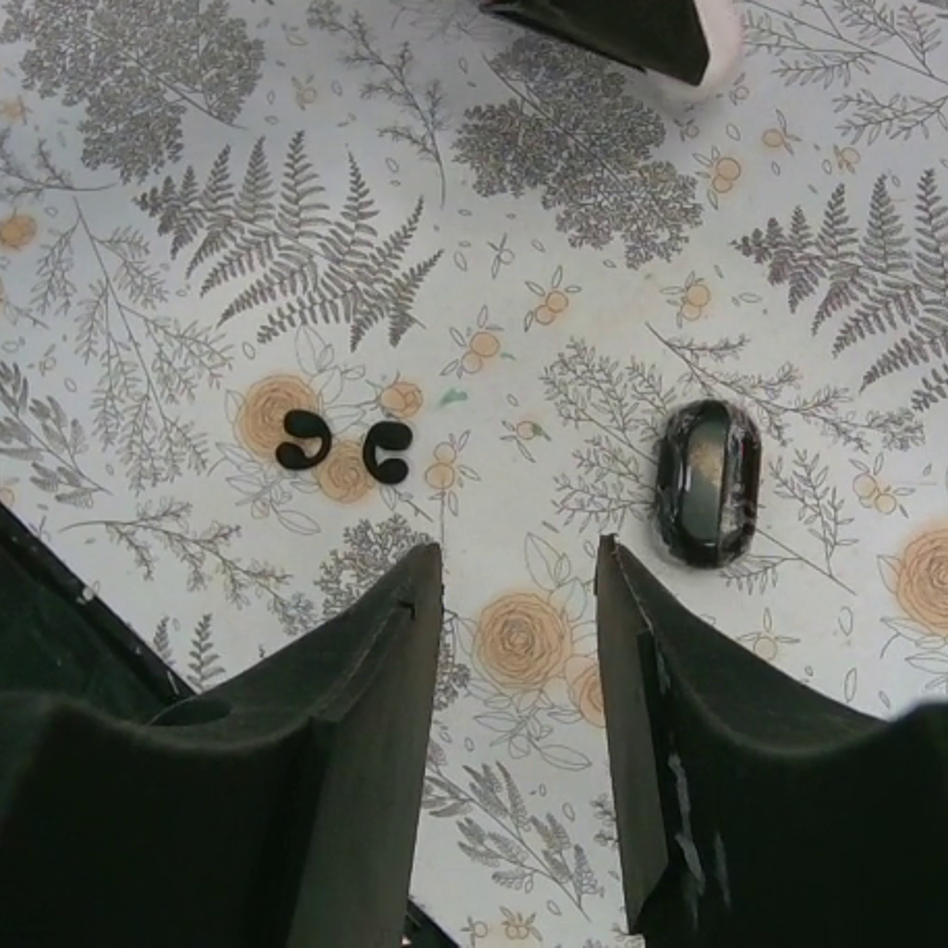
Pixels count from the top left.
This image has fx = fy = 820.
The Euclidean distance from the gripper fingertips to the black earbud @ (388, 434) is 21 centimeters.
